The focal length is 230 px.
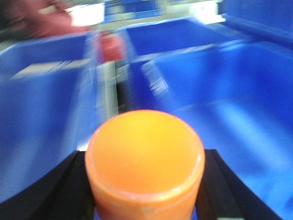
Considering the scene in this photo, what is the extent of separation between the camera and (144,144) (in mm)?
90

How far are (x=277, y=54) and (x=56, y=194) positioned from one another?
58.5cm

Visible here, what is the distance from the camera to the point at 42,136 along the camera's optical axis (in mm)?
605

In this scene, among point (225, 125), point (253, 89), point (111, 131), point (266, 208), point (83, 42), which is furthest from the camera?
point (83, 42)

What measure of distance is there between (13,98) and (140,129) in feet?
1.795

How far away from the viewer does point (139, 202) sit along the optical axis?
7.5cm

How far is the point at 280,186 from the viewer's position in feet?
0.946

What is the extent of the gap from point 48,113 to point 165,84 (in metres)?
0.312

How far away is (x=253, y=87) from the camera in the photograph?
2.104 ft

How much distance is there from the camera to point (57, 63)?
85.0 cm

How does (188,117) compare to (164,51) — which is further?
(164,51)

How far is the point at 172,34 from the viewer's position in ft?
3.191

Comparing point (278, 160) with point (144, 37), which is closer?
point (278, 160)

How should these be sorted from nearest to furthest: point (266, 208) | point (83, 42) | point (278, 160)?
point (266, 208)
point (278, 160)
point (83, 42)

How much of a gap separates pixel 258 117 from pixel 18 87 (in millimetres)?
594

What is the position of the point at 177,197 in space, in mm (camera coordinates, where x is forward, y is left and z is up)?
(77, -13, -33)

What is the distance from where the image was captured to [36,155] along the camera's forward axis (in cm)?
54.9

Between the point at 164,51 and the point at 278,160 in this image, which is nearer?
the point at 278,160

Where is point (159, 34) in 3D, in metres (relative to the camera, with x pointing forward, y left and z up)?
(0.961, -0.080, 0.274)

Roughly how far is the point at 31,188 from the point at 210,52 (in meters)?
0.569

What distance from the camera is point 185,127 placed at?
0.325 ft

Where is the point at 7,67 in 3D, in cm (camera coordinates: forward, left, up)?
(79.1, 46.0, 11.3)

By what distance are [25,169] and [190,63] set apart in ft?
1.536
